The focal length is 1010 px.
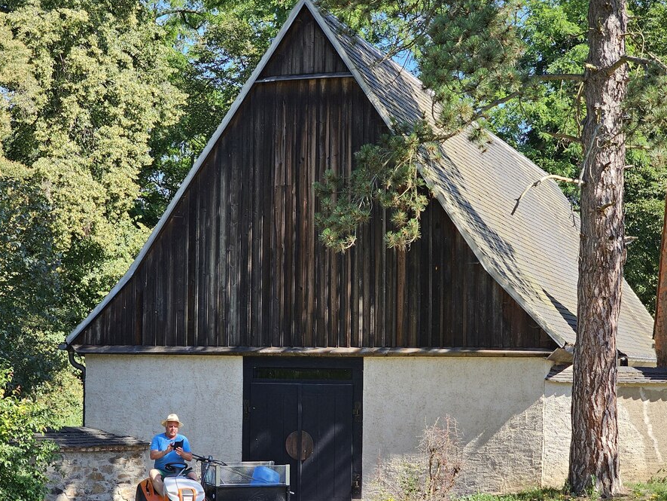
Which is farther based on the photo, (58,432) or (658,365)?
(658,365)

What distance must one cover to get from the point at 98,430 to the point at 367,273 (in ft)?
17.5

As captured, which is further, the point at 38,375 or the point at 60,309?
the point at 60,309

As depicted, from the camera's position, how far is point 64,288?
26.9 meters

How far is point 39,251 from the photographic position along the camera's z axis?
1834cm

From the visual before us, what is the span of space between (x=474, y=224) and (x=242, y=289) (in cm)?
394

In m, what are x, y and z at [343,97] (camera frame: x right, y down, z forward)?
(0.16, -2.48, 16.46)

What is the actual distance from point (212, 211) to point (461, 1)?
5.44 metres

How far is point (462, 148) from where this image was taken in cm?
1955

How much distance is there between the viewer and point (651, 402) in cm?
1582

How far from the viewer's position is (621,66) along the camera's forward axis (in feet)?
48.1

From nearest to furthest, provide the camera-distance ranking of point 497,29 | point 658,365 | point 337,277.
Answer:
point 497,29 → point 337,277 → point 658,365

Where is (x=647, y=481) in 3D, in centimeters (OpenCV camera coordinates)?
(483, 356, 1551)

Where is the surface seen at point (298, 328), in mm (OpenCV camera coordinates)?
(-564, 1262, 16274)

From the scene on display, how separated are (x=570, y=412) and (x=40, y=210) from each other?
10101 mm

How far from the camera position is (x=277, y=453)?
1614 centimetres

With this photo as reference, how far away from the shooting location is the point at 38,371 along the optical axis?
1825 centimetres

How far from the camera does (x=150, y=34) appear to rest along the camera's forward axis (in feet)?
90.5

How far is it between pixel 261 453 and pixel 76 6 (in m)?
14.0

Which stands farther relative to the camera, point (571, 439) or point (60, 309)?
point (60, 309)

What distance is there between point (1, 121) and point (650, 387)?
15456 mm

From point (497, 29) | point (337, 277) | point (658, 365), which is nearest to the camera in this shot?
point (497, 29)

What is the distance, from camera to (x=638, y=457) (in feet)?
51.3
